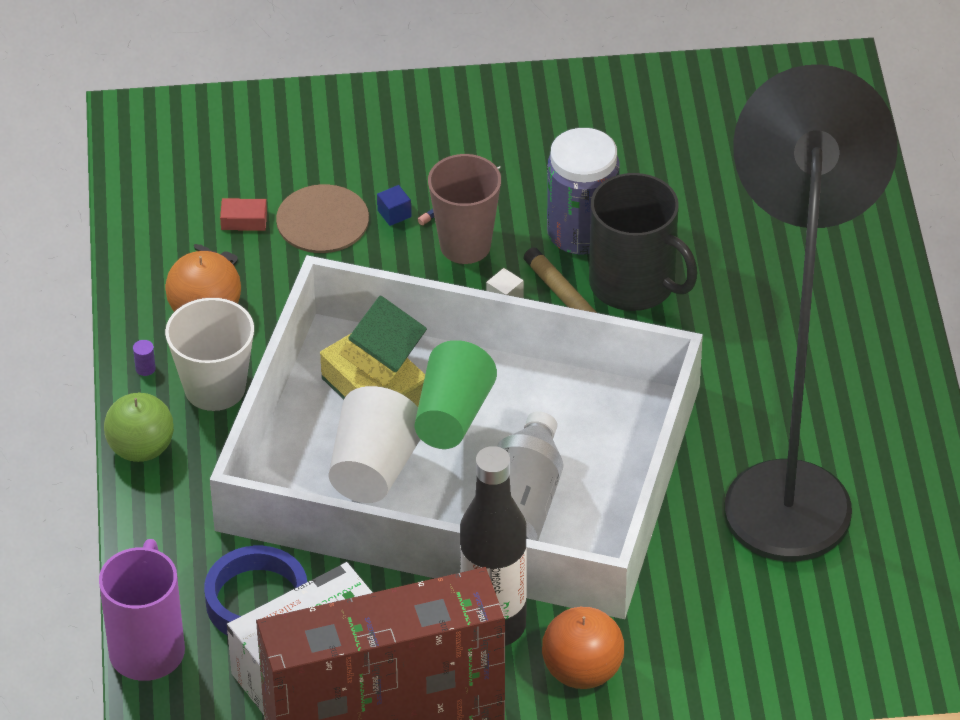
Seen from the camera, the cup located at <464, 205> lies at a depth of 3.6m.
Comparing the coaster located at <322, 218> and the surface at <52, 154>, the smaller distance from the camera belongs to the coaster located at <322, 218>.
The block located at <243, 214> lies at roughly 3.7m from the camera.
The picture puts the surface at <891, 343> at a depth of 3.6m.
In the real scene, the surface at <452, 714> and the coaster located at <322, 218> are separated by 0.7m, point to point.
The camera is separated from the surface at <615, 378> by 3.5m.
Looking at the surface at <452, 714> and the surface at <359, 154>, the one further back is the surface at <359, 154>.
